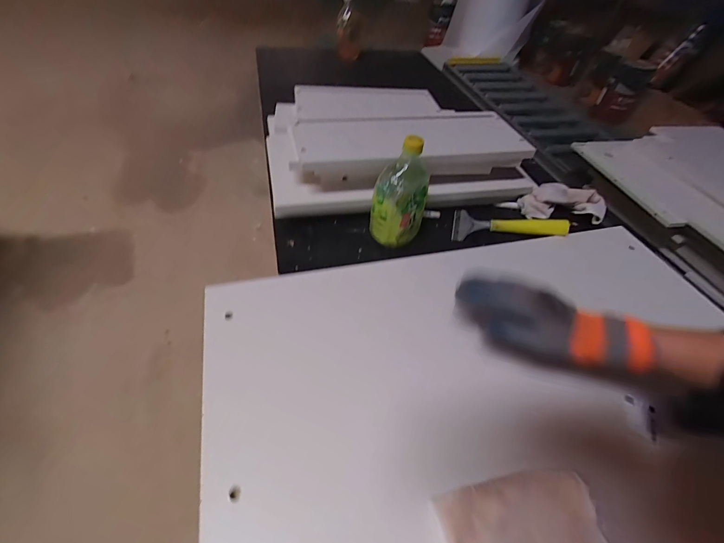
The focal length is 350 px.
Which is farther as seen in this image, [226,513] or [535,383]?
[535,383]

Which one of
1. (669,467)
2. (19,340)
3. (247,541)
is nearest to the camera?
(247,541)

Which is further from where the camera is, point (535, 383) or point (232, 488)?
point (535, 383)

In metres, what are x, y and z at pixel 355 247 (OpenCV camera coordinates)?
(-0.012, -0.044, 0.641)

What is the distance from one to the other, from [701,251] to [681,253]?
0.180 feet

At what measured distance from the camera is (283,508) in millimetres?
351

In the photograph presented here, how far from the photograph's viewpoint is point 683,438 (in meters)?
0.407

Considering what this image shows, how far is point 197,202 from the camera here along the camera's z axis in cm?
165.8

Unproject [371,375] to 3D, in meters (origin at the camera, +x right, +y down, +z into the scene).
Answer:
(0.014, 0.145, 0.485)

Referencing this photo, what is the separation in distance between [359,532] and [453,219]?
553 millimetres

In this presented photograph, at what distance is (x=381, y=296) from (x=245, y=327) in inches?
8.30

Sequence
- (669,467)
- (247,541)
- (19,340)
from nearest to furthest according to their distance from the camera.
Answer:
(247,541)
(669,467)
(19,340)

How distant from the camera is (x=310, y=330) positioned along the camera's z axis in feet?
1.678

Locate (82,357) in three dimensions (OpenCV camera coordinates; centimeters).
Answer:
(-107.0, 32.8, 133.4)

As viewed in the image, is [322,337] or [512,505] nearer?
[512,505]

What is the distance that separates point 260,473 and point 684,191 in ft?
5.679

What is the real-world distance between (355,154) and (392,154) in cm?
8.0

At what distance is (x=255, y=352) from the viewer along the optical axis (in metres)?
0.473

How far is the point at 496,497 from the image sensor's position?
1.157 ft

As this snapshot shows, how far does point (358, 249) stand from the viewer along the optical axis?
0.635 meters

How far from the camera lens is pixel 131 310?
4.767 feet

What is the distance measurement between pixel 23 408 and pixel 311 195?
4.422ft

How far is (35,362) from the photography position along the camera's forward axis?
127.6 cm
